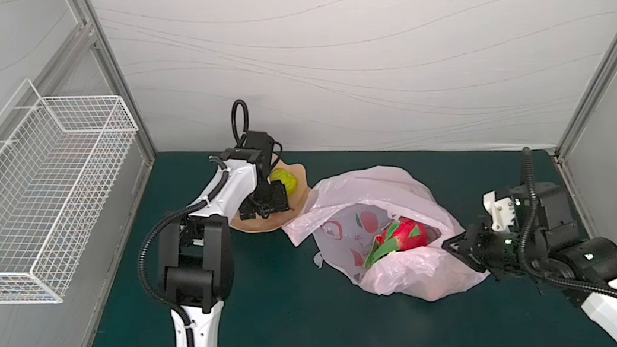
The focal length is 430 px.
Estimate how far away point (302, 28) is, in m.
0.971
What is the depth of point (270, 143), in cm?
91.0
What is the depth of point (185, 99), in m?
1.133
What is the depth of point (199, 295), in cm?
61.4
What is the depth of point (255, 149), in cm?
87.1
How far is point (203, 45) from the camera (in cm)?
101.7
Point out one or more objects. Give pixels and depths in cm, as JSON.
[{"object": "white wire basket", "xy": [62, 157], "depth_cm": 78.7}]
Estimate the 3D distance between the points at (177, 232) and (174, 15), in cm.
58.1
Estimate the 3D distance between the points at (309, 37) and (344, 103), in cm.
21.7
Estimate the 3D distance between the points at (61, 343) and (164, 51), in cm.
66.6
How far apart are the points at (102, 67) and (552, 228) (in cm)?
101.0
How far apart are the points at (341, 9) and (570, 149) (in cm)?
77.5
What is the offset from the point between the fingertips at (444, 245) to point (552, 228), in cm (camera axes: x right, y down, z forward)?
9.5, -4.6, -19.5
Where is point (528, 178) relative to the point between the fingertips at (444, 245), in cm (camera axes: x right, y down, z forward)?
6.6, -11.1, -18.9
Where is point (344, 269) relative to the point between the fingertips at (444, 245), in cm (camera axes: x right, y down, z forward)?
-17.6, 6.9, 14.6
